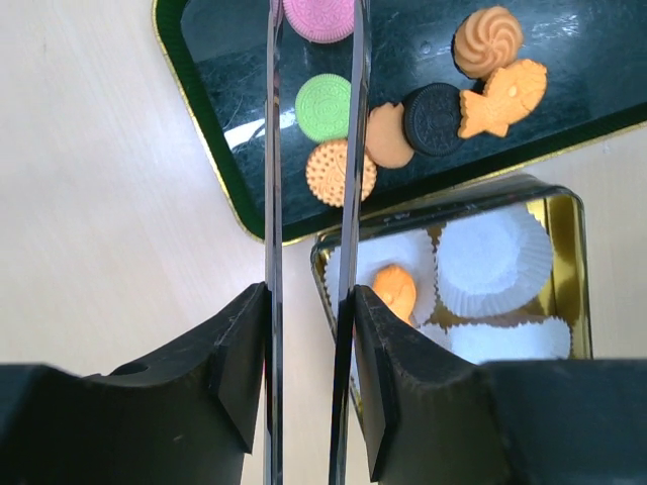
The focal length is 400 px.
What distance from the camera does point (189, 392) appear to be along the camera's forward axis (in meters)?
0.06

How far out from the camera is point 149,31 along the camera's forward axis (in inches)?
10.33

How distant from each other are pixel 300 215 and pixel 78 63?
0.19 metres

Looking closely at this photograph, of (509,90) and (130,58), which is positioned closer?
(509,90)

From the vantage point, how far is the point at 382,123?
0.25 metres

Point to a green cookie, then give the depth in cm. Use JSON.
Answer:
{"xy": [326, 107], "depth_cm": 26.0}

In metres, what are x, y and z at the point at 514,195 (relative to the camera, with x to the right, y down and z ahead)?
(0.116, -0.032, 0.242)

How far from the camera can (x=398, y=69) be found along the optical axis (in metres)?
0.26

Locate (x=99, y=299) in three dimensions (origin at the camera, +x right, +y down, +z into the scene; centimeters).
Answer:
(-19.1, 4.3, 33.1)

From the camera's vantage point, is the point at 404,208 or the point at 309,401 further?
the point at 309,401

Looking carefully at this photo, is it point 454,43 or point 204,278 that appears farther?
point 204,278

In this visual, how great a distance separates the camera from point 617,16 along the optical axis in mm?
245

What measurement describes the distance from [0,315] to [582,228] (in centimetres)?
45.5

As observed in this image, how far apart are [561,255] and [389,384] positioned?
259 mm

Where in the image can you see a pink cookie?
[320,16]

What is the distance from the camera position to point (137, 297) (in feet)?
1.08

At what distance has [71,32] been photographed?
10.38 inches

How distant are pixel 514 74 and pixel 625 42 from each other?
0.264 feet

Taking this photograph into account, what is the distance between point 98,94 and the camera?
0.28 meters
